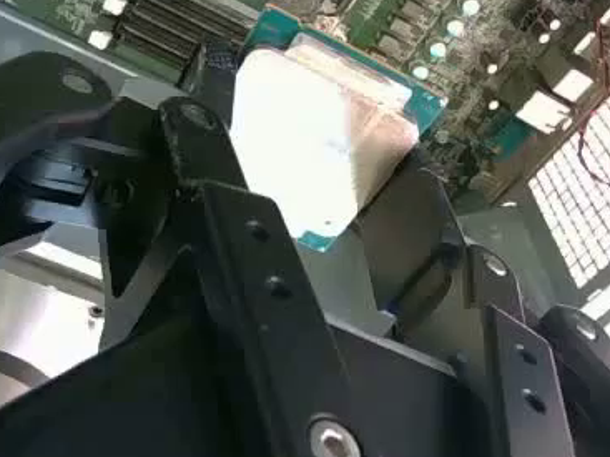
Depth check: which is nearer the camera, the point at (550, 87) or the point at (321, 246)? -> the point at (321, 246)
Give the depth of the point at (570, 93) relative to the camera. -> 32.0 centimetres
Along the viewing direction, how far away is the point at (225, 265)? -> 7.7 centimetres
